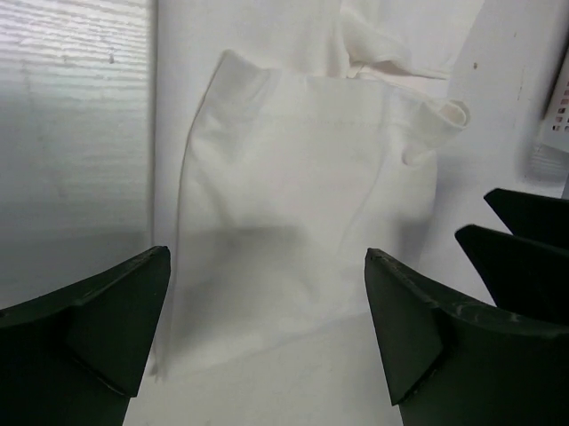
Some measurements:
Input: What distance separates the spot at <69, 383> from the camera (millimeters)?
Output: It's 81 mm away.
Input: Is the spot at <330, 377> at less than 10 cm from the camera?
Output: No
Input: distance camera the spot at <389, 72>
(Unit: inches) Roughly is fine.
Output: The spot at <389, 72> sits about 10 in away.
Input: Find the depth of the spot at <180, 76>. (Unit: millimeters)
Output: Maybe 167 mm.
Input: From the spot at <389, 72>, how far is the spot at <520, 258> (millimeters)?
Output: About 152 mm apart.
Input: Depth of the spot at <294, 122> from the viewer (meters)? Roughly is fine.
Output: Maybe 0.21 m.
